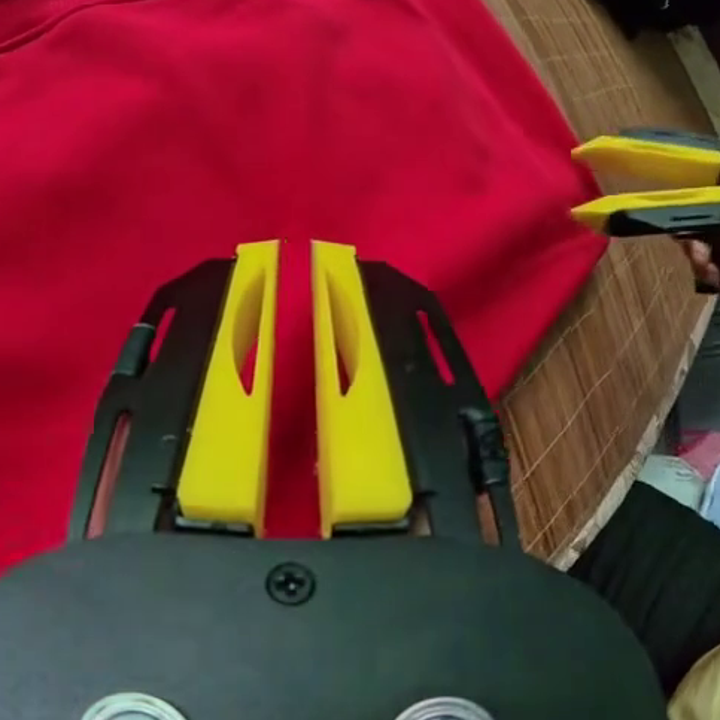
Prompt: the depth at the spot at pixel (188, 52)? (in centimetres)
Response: Approximately 16.7 centimetres.

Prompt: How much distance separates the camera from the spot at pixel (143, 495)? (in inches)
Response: Approximately 2.5 inches.

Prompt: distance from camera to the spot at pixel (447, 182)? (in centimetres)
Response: Approximately 25.0 centimetres.

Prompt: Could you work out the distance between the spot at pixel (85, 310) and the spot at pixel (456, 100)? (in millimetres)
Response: Approximately 273 millimetres.

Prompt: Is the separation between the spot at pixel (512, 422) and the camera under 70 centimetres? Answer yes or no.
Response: Yes.

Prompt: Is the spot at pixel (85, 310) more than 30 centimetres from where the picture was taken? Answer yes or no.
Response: No.

